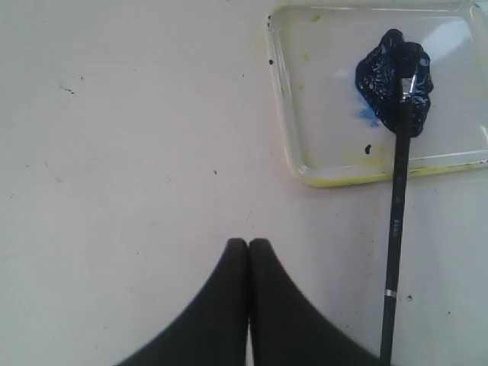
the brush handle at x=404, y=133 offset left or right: right 15 centimeters
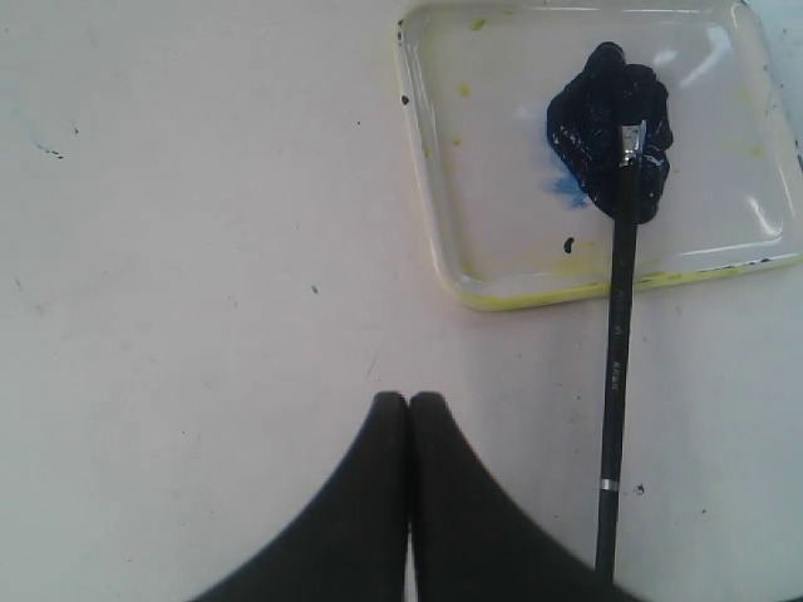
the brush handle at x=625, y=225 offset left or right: right 13 centimeters
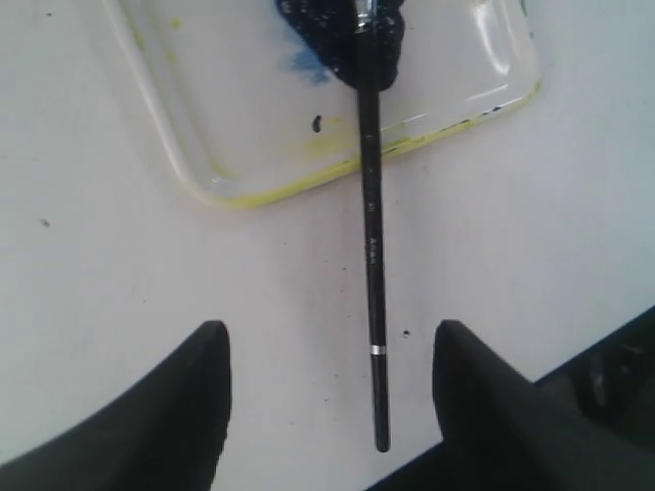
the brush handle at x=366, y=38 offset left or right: right 2 centimeters
